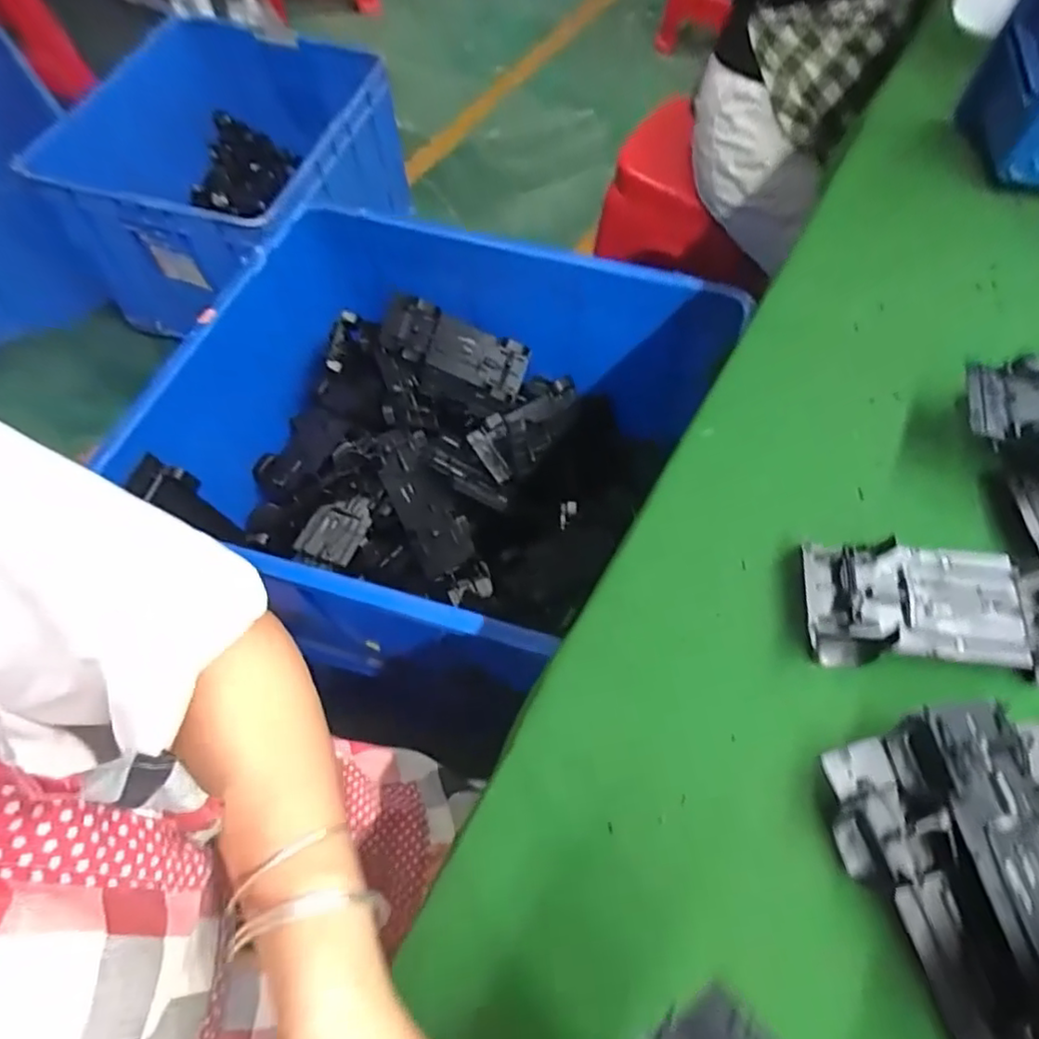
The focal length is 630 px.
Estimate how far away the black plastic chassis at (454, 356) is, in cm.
85.8
